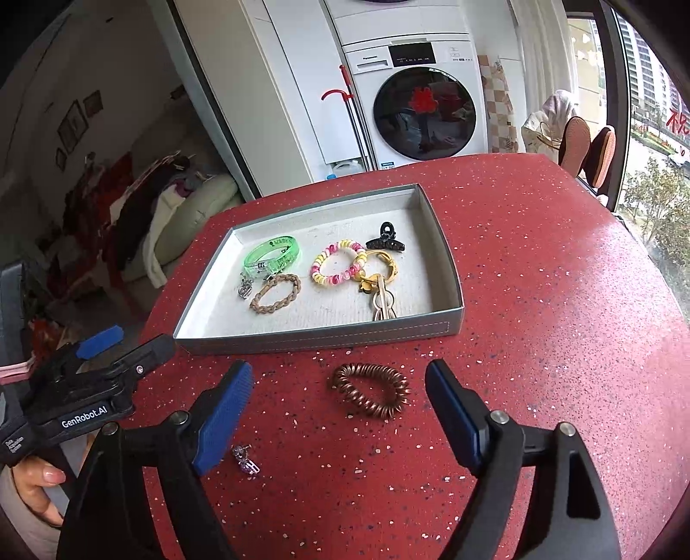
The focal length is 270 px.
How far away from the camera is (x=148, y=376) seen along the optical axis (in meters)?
0.279

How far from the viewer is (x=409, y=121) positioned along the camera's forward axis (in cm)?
101.5

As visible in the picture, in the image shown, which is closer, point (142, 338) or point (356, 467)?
point (356, 467)

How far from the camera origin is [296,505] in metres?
0.146

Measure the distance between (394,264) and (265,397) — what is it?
0.581 feet

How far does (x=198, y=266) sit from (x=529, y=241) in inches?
19.63

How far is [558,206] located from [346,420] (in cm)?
38.6

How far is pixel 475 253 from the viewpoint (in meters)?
0.257

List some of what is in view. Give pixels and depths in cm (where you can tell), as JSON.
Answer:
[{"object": "tan braided cord ring", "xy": [276, 293]}, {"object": "silver heart-shaped pendant", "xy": [245, 287], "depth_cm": 31.3}, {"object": "coppery-brown spiral coil hair tie", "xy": [372, 390]}, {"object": "translucent green plastic bangle", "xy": [272, 259]}, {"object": "glossy pink-and-yellow coil hair tie", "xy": [339, 263]}]

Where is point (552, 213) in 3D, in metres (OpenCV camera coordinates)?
(0.290, -0.110, 0.259)

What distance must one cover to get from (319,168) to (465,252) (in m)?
1.127

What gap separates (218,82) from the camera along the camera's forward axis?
71.9 centimetres

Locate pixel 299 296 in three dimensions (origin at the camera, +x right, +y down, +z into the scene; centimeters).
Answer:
(-4.1, 0.2, 28.3)

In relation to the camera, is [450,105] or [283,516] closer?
[283,516]

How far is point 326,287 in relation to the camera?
0.921ft

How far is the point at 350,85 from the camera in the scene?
2.679ft

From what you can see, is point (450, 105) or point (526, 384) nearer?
point (526, 384)

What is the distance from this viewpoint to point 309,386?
0.213 m
